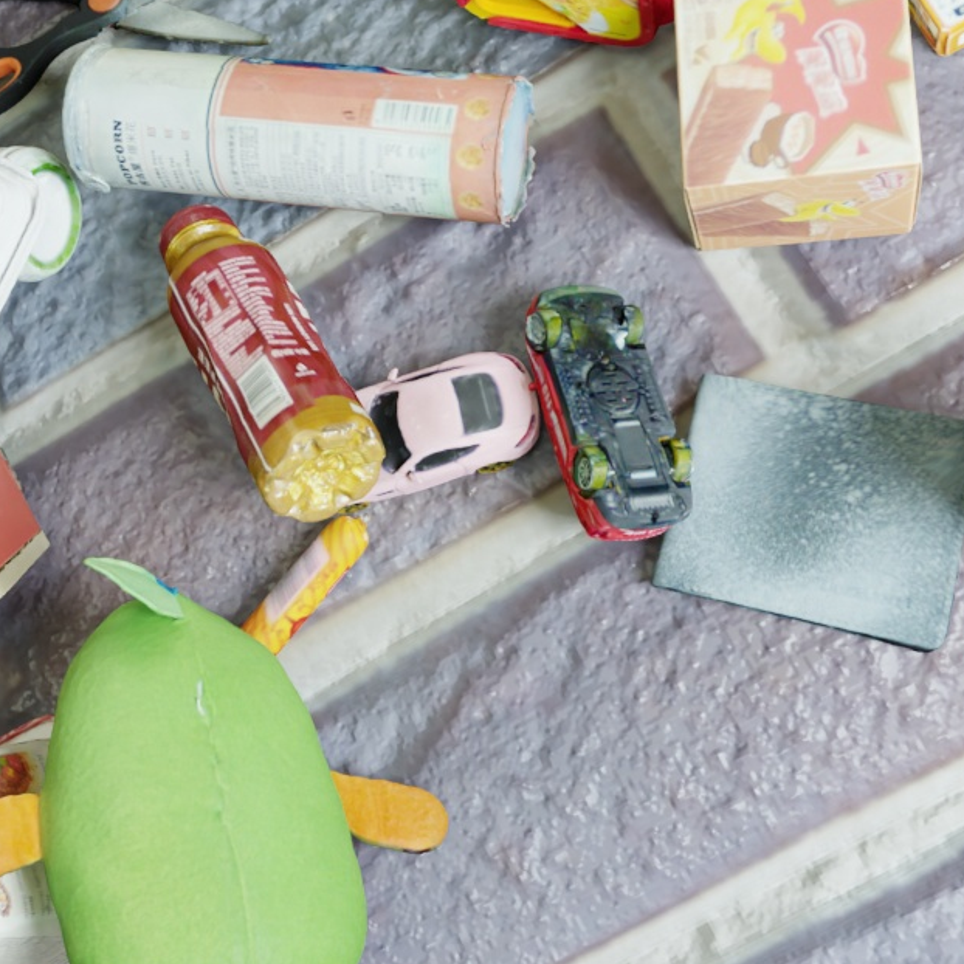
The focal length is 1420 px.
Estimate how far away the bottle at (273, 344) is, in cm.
65.3
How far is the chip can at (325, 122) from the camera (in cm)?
67.4
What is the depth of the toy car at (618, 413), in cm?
61.6
